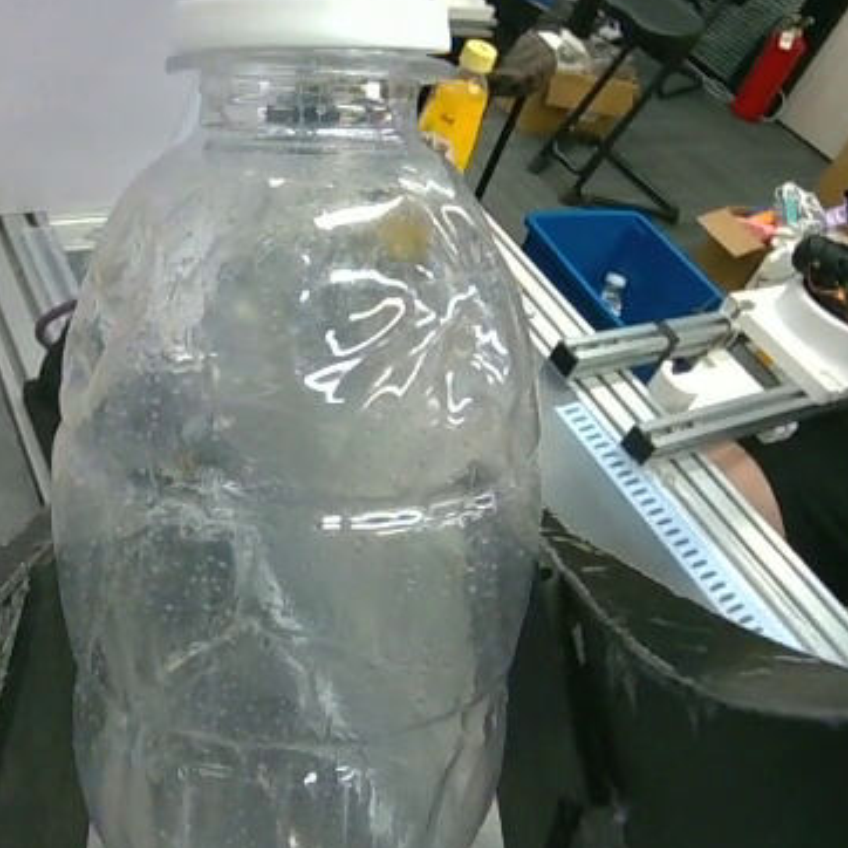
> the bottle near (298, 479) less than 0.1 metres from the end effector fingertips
yes
